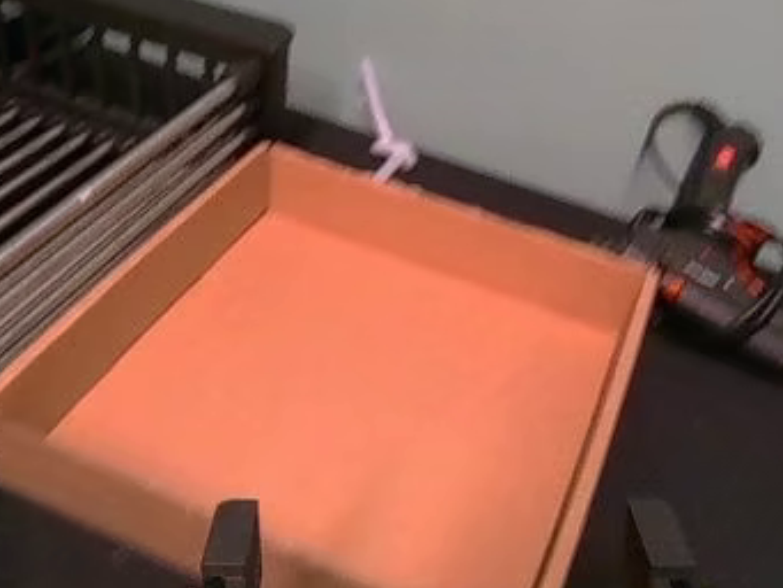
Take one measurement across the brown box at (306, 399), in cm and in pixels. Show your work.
Actual size ≈ 20.0 cm
Edge pixels: (66, 319), (591, 495)
Size in the image = √((591 − 66)² + (495 − 319)²) = 554 px
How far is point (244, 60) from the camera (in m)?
0.43
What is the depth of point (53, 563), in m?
0.30
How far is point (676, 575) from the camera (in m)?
0.16
